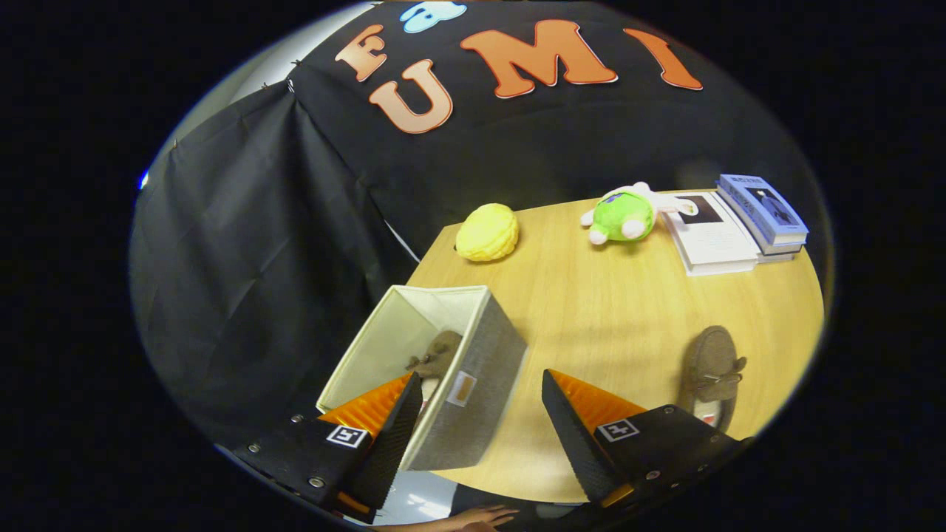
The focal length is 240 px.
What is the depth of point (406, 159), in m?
0.788
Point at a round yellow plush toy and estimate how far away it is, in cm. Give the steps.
Pixel: (488, 235)
Endpoints: (457, 232), (518, 232)
Apparent size = 518 − 457 = 61 px
True size ≈ 14.3 cm
Distance = focal length × true size ÷ apparent size = 240 × 14.3 ÷ 61 = 56.3 cm
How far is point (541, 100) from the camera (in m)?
0.483
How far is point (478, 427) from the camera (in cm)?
24.2
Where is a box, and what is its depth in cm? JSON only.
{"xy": [415, 312], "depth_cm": 40.3}
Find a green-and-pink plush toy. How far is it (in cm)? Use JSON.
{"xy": [622, 216], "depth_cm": 36.7}
